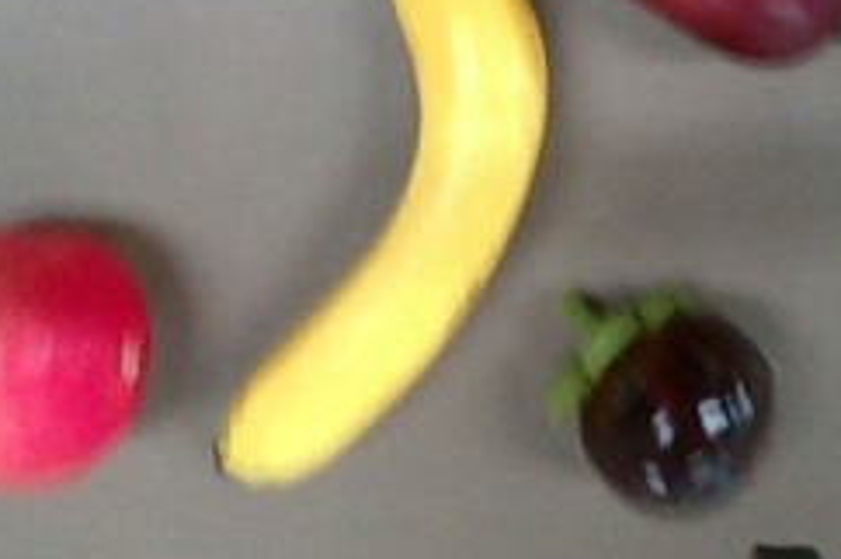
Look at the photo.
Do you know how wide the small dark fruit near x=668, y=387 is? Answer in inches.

2.5

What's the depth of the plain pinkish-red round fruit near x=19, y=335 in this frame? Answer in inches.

14.8

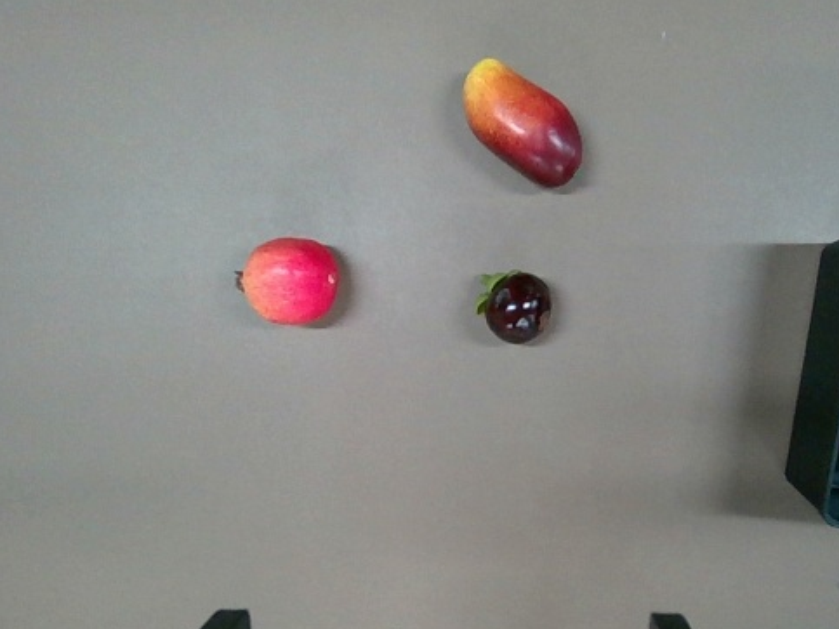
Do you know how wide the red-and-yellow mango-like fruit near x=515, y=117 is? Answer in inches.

2.5

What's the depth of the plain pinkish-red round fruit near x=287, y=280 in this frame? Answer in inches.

21.8

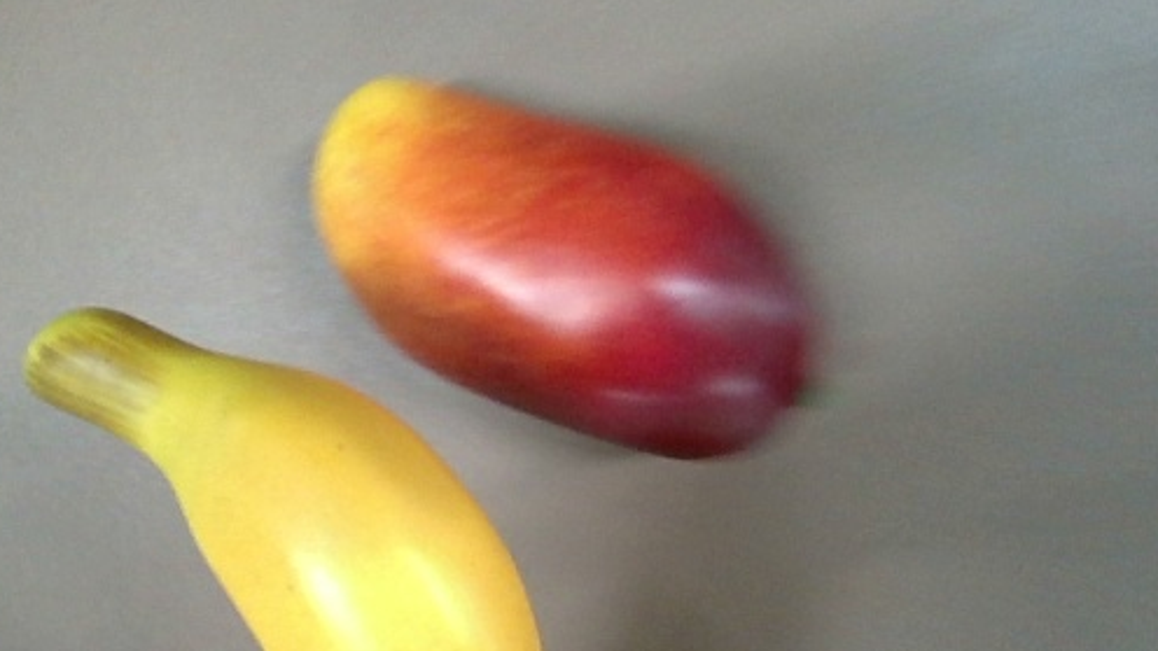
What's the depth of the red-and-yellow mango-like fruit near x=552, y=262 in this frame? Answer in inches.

7.1

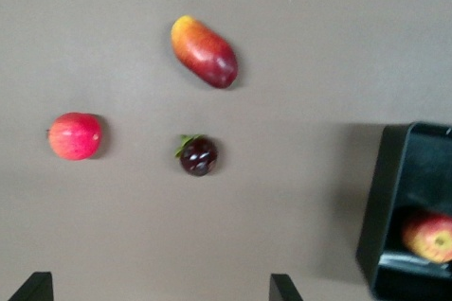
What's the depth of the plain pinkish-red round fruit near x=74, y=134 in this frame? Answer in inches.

21.7

